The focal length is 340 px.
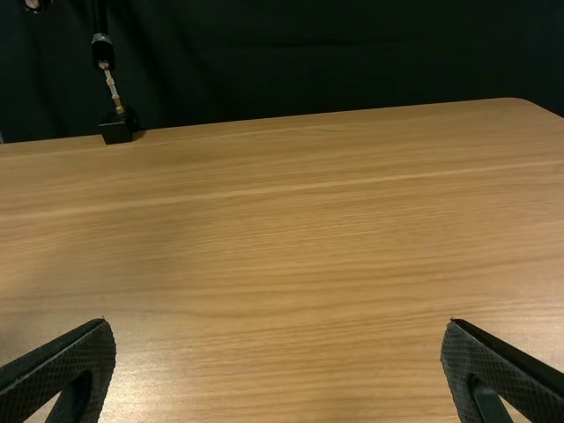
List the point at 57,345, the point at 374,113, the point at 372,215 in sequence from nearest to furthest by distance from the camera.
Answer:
the point at 57,345, the point at 372,215, the point at 374,113

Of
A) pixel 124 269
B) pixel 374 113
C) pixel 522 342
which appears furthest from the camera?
pixel 374 113

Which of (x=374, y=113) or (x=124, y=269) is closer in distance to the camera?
(x=124, y=269)

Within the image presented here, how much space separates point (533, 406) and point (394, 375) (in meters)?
0.182

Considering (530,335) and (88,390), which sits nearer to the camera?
(88,390)

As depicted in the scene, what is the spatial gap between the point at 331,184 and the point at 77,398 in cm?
36.2

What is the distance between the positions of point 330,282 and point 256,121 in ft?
1.245

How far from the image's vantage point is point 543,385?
0.059 meters

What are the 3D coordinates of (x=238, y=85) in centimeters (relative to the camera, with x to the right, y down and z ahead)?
(-7.4, -24.9, 66.7)

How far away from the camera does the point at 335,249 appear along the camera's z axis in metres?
0.324

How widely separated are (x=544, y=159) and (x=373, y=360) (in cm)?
37.4

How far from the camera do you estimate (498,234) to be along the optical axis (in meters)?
0.324

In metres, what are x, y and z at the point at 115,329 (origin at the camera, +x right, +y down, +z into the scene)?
(-0.129, 0.093, 0.271)

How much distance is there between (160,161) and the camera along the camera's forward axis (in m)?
0.497

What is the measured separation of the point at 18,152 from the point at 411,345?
0.650 m

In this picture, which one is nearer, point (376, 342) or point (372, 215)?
point (376, 342)

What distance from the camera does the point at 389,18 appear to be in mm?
603

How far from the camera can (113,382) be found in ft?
0.773

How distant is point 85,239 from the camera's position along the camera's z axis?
1.199 ft

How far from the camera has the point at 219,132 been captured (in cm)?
56.5

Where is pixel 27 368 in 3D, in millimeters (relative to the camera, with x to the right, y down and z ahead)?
(-48, 30, 65)

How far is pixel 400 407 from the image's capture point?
209 mm

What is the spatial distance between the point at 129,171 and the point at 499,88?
70.5 cm
